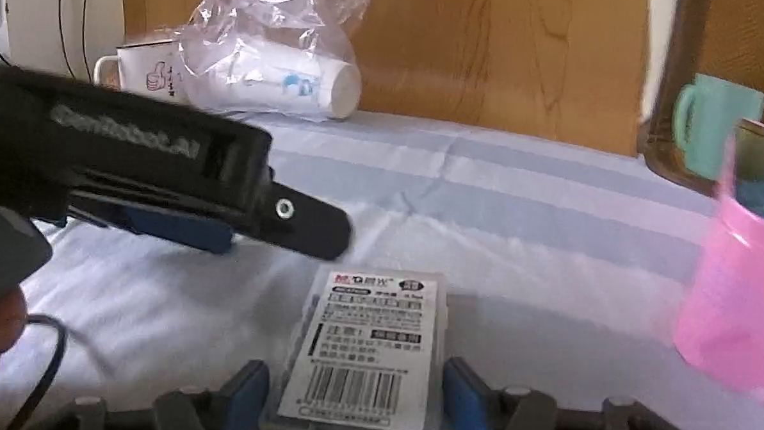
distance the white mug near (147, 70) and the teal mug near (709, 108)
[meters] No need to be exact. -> I get 0.61m.
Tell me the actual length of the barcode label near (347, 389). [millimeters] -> That's around 28mm.
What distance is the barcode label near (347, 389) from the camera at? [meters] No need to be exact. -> About 0.15m.
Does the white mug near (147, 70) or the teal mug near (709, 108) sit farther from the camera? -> The white mug, by depth.
